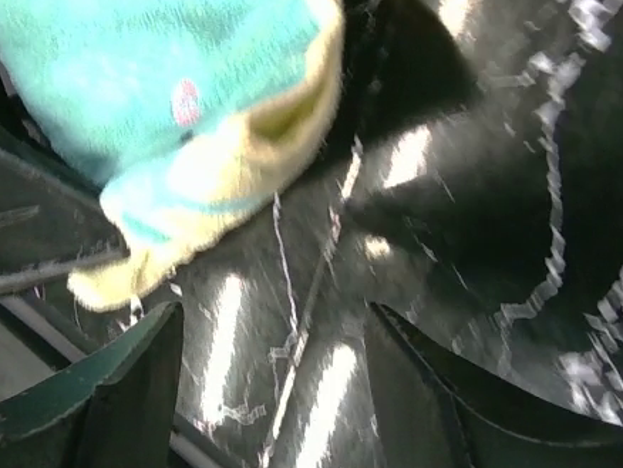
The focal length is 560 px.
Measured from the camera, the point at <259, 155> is 13.2 centimetres away.
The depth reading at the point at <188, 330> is 22.8 centimetres.
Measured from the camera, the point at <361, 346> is 18.0 centimetres away.
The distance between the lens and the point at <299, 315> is 19.1 centimetres.
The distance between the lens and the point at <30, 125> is 21.8 centimetres.
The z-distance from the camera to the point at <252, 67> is 13.8 centimetres.
